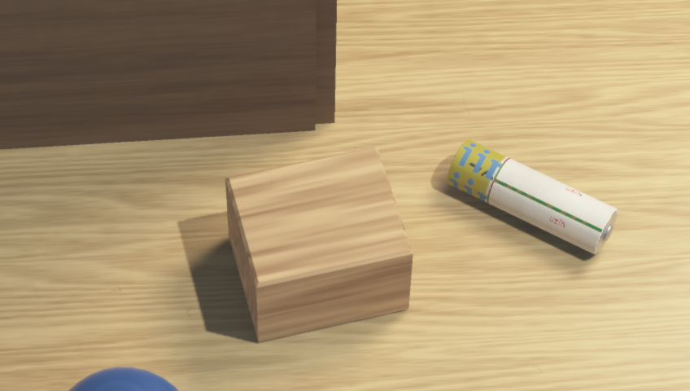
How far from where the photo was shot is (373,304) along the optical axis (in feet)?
2.749

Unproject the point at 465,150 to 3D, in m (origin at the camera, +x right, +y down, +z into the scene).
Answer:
(0.050, -0.019, 0.869)

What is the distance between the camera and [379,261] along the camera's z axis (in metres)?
0.812

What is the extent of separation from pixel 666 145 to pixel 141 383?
0.267m

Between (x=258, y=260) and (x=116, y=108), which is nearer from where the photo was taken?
(x=258, y=260)

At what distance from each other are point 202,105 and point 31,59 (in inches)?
3.05

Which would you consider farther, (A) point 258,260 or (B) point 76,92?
(B) point 76,92

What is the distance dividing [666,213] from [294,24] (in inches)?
7.02

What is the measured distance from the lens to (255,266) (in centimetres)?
80.8

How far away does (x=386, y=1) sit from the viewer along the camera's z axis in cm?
94.2

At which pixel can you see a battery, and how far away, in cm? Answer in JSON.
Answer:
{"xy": [532, 196], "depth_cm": 85.9}

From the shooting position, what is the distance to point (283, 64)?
860 millimetres

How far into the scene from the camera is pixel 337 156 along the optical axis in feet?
2.750

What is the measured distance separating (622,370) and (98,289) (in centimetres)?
21.6

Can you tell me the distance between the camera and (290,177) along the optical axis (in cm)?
83.2

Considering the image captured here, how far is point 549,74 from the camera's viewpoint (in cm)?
91.9

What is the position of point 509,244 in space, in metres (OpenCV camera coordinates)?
(0.069, 0.021, 0.868)
